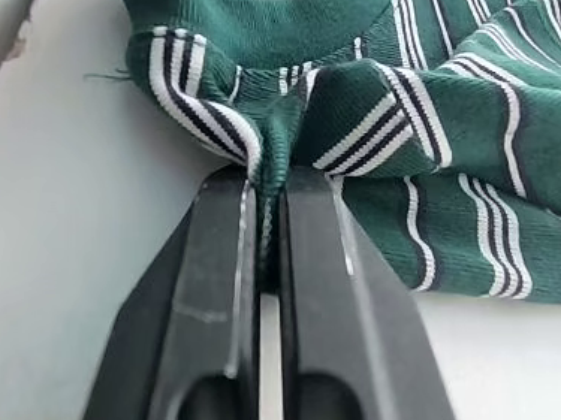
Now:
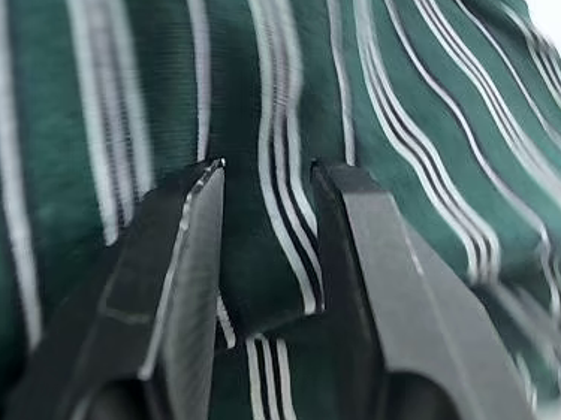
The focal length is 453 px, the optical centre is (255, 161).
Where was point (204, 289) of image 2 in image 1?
on the gripper
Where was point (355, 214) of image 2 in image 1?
on the gripper
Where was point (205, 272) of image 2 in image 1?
on the gripper
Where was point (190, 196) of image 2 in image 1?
on the gripper
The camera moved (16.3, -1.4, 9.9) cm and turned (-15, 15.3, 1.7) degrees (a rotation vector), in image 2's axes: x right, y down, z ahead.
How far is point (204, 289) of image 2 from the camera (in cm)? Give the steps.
In image 1: it moves with the camera, so can't triangulate
Estimated depth: about 7.7 cm
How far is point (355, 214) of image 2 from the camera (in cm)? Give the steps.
In image 1: it moves with the camera, so can't triangulate
Estimated depth: about 7.2 cm
